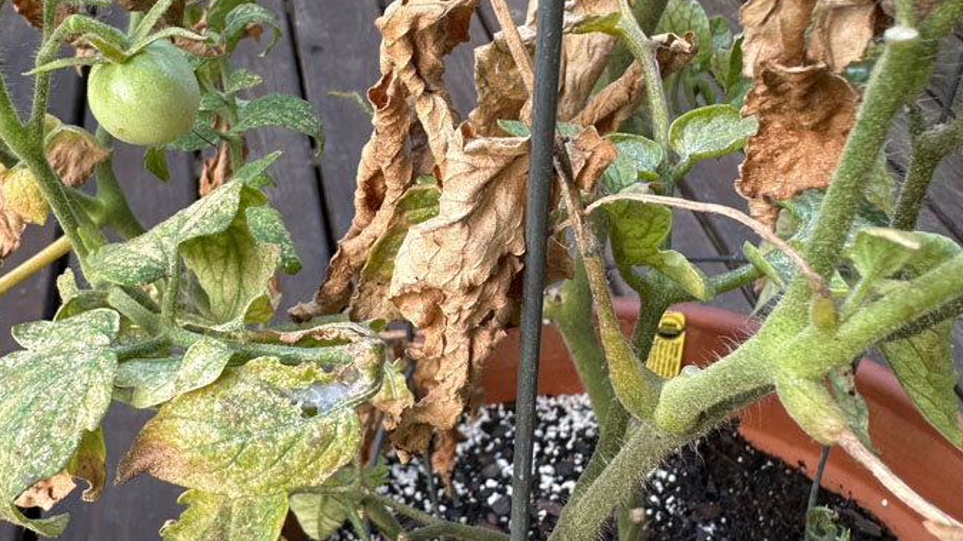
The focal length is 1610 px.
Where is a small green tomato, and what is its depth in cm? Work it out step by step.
Position in the image: (146, 96)
Endpoints: (89, 106), (199, 87)
Size in pixels = sqrt((199 - 89)^2 + (106 - 87)^2) = 112 px
Physical size: about 4.0 cm
Depth = focal length * physical size / size in pixels = 1610 * 4.0 / 112 = 57.5 cm
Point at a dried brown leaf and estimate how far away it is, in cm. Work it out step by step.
Position in the image: (793, 134)
Endpoints: (756, 217), (823, 67)
Size in pixels = sqrt((823 - 756)^2 + (217 - 67)^2) = 164 px
Physical size: about 4.6 cm
Depth = focal length * physical size / size in pixels = 1610 * 4.6 / 164 = 45.2 cm
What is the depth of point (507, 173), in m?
0.49
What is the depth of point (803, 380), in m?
0.42
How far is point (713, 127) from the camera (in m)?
0.54
